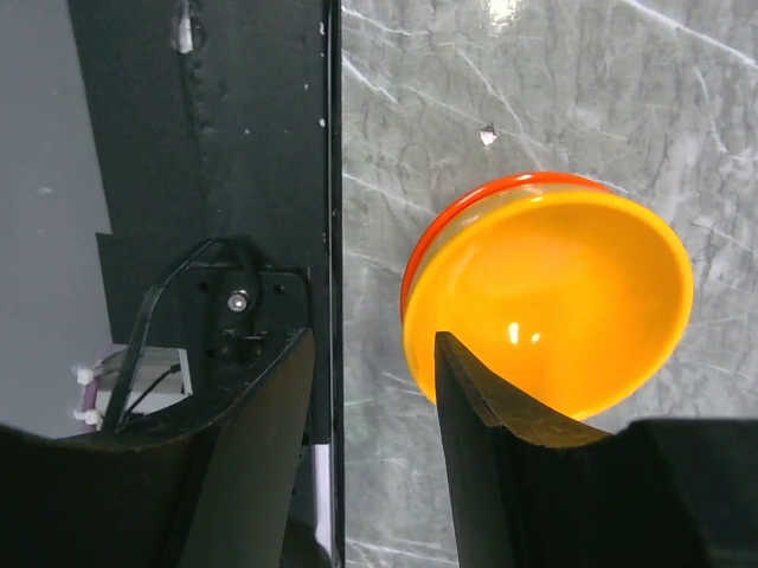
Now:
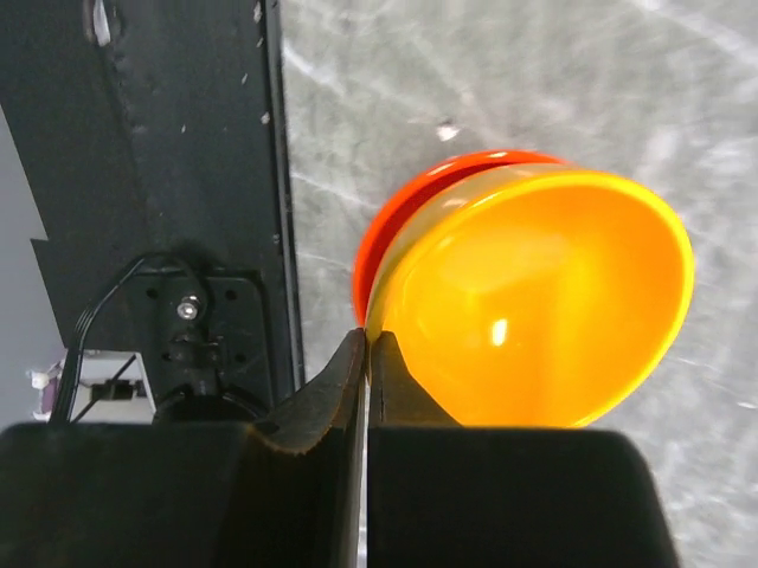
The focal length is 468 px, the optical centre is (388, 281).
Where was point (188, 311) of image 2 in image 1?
[238, 304]
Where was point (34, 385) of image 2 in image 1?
[80, 381]
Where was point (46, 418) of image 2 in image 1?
[88, 416]
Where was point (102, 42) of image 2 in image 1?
[184, 51]
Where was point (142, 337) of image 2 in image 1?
[189, 331]
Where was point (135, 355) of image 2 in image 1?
[178, 353]
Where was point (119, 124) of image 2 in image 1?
[189, 126]
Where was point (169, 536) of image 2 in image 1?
on the gripper
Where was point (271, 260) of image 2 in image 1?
[318, 258]
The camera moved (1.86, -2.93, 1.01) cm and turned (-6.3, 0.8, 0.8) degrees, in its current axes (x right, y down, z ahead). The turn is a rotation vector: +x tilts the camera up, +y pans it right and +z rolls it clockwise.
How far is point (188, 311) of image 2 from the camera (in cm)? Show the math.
Same point in image 1: (238, 304)
Lens distortion: small
With the camera's turn undone = (238, 304) rotated by (6.3, -0.8, -0.8) degrees = (231, 255)
Shift in y = 255 - 311 = -56 px
Pixels from centre = 255 - 281 = -26 px
Depth = (focal length · move down - pixels from centre · move ahead) / shift = (468 · (-2.93) - (-26) · 1.01) / (-56) = (-1371.24 - (-26.26)) / (-56) = -1344.98 / (-56) = 24.0 cm
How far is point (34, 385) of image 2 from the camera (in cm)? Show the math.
Same point in image 1: (80, 381)
Lens distortion: small
With the camera's turn undone = (80, 381) rotated by (6.3, -0.8, -0.8) degrees = (77, 333)
Shift in y = 333 - 385 = -52 px
Pixels from centre = 333 - 281 = 52 px
Depth = (focal length · move down - pixels from centre · move ahead) / shift = (468 · (-2.93) - 52 · 1.01) / (-52) = (-1371.24 - 52.52) / (-52) = -1423.76 / (-52) = 27.4 cm
